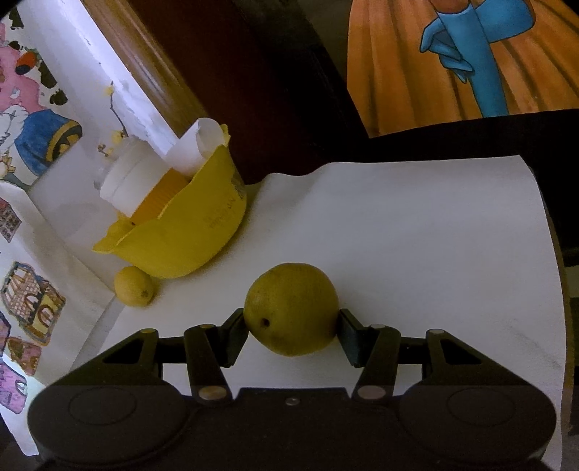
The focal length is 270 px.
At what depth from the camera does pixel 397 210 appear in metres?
0.22

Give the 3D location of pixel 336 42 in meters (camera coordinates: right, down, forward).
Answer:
(0.076, -0.360, 0.364)

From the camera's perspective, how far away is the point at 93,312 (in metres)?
0.30

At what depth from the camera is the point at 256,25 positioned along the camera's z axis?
14.37 inches

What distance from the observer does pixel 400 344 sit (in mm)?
85

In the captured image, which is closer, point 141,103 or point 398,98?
point 141,103

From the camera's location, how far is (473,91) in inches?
13.60

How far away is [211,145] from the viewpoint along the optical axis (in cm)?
27.9

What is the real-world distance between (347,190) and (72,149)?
1.274 feet

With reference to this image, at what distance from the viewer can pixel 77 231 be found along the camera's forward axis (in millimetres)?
291

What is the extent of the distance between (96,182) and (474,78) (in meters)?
0.59

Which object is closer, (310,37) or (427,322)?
(427,322)

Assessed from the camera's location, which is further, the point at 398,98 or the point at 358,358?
the point at 398,98

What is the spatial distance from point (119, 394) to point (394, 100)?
54.0 centimetres

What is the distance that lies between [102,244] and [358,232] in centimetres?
29.4

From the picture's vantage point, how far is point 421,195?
213 mm

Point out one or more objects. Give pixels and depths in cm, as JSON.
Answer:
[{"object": "lemon", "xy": [134, 286], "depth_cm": 29.5}, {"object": "bowl", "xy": [188, 236], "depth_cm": 25.1}, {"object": "yellow-green pear-like fruit", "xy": [291, 308], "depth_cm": 12.0}]

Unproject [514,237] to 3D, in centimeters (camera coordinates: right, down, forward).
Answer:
(15.4, -0.8, 14.1)
